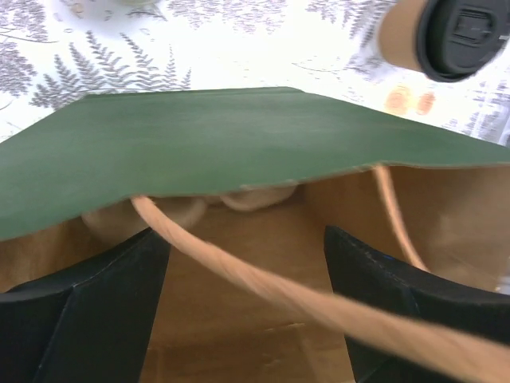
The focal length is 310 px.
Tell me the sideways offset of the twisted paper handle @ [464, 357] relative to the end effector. right: 4.1 cm
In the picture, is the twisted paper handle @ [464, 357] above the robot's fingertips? no
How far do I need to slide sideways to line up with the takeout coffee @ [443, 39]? right: 16.1 cm
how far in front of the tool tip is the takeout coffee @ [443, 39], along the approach ~18.1 cm
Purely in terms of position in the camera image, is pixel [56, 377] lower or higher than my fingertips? lower
